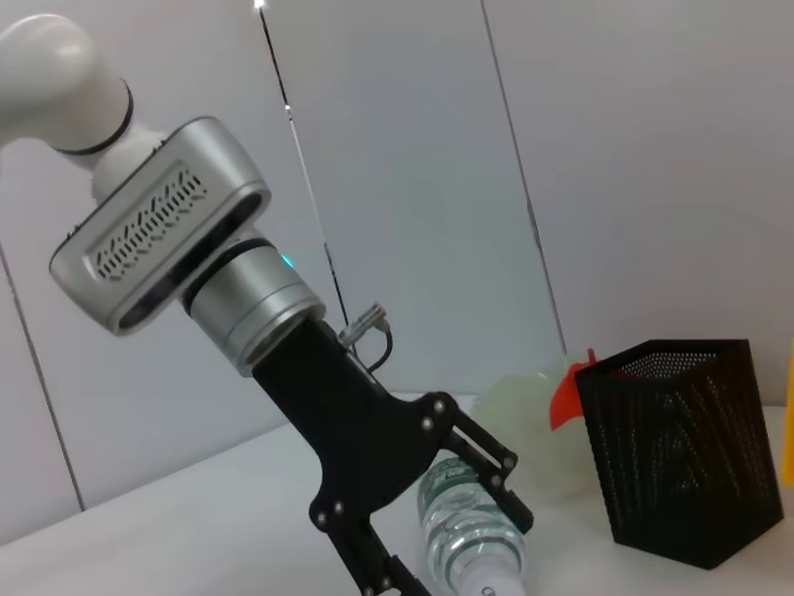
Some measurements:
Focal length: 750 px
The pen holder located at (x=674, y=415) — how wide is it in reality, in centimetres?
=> 9.6 centimetres
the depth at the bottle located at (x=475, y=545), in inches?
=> 15.9 inches
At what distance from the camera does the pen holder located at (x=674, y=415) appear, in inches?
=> 15.8 inches
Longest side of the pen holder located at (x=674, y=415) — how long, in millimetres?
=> 138 millimetres
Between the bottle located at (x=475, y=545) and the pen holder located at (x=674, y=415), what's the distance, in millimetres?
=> 126 millimetres
